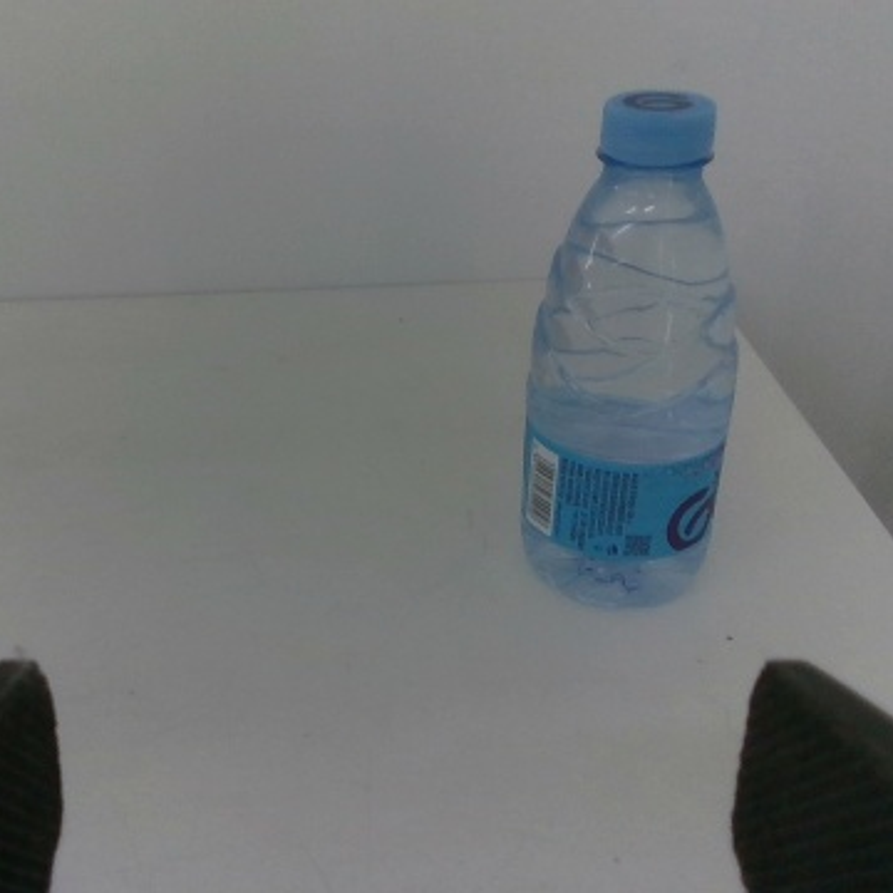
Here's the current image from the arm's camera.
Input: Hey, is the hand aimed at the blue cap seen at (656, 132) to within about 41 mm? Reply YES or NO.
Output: NO.
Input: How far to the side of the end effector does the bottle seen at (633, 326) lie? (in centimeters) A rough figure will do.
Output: Right by 8 cm.
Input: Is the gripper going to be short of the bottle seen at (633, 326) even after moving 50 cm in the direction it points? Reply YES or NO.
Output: NO.
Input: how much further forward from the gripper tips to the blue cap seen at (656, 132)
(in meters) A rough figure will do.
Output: ~0.22 m.
